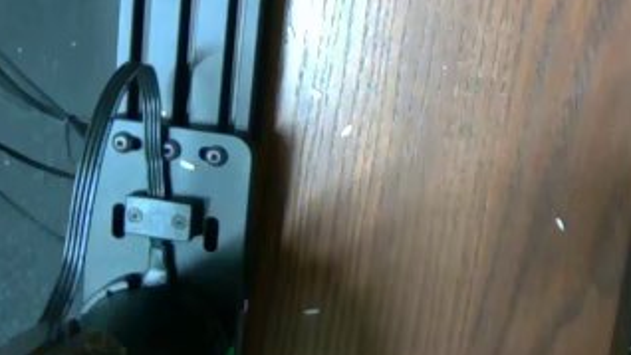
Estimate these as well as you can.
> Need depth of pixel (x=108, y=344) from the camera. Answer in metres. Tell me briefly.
Roughly 0.100m.
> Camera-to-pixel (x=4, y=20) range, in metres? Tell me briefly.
Approximately 0.313m.
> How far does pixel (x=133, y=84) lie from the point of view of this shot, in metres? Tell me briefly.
Maybe 0.283m.
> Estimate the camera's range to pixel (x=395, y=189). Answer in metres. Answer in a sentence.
The camera is 0.295m from pixel (x=395, y=189).
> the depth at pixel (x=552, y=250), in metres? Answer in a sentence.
It's about 0.289m away.
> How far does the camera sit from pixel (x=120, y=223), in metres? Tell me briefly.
Around 0.293m.
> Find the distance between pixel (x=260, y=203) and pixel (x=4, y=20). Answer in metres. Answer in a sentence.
My estimate is 0.141m.
